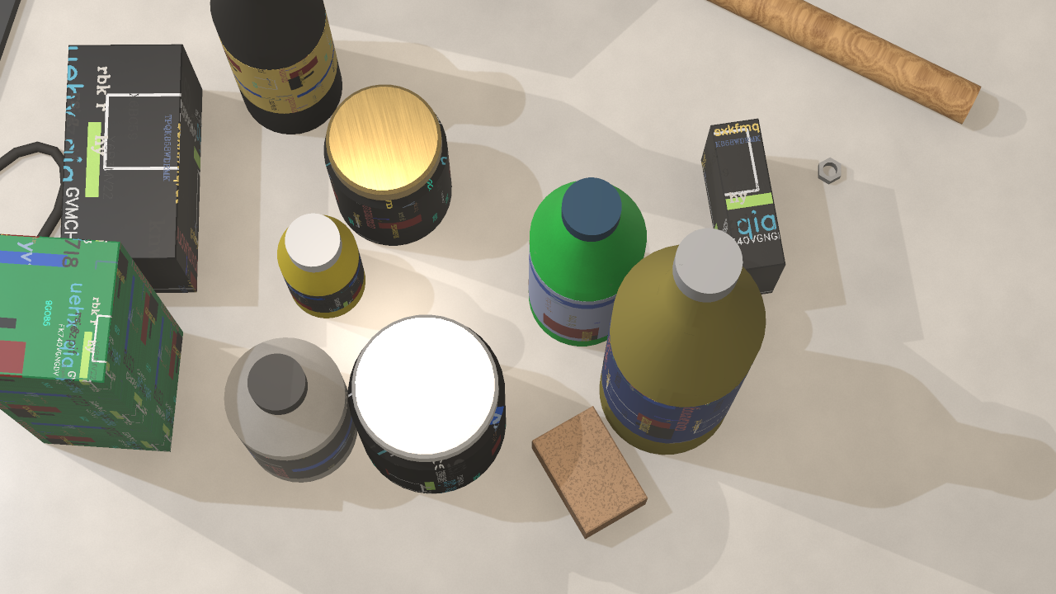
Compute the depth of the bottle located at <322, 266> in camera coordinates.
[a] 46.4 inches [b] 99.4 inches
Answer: a
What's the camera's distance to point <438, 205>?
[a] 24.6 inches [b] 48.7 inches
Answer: b
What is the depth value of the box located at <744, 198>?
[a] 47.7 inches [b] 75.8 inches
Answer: a
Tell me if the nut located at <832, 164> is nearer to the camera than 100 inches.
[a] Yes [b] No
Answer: a
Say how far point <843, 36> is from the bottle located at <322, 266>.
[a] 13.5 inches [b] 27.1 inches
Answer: a
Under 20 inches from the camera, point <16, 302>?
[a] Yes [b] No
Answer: b
